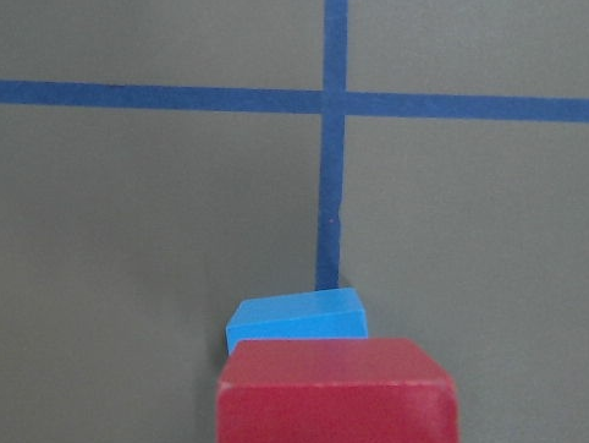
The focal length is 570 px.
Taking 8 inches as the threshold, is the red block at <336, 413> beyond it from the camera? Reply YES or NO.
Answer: NO
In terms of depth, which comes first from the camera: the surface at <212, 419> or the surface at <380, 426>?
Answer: the surface at <380, 426>
